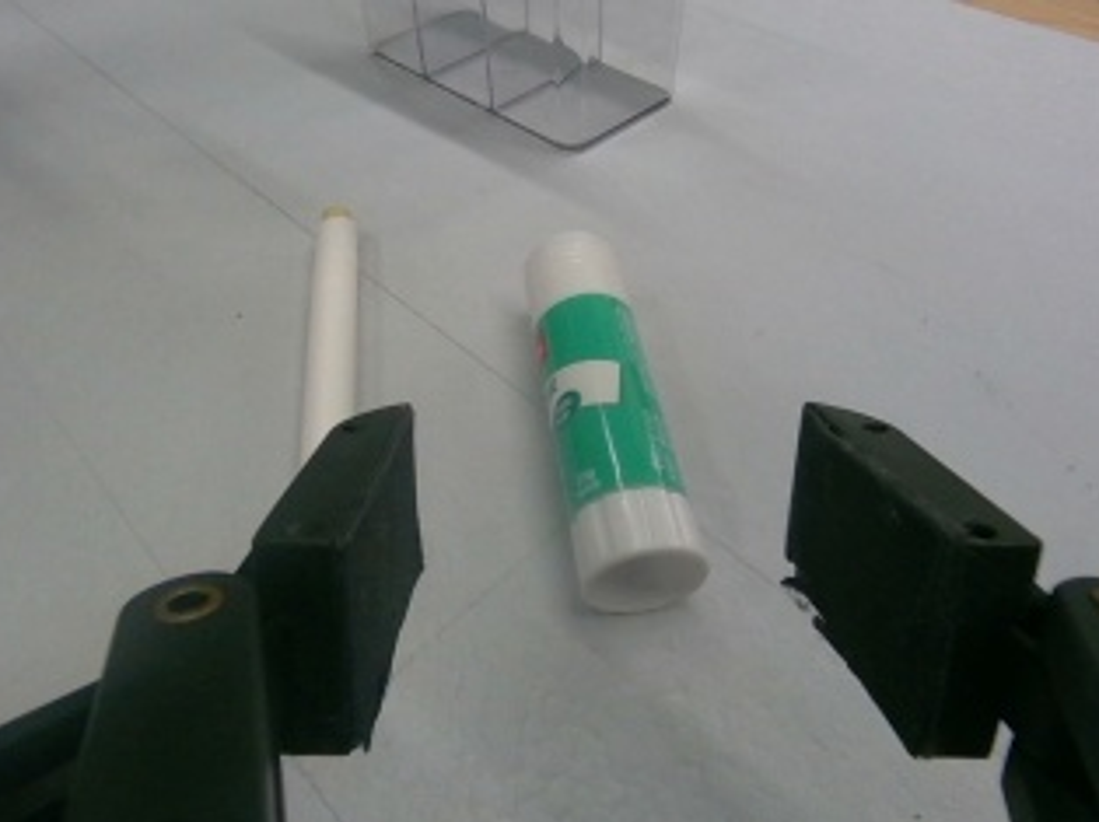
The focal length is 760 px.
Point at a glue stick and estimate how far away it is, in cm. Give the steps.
Position in the image: (607, 428)
Edges: (552, 432), (659, 413)
Apparent span = √((659 - 552)² + (432 - 413)²) = 109 px
Actual span ≈ 2.3 cm
Depth = focal length · actual span / apparent span = 760 · 2.3 / 109 = 16.0 cm
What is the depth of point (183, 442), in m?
0.190
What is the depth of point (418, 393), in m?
0.198
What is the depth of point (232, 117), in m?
0.296
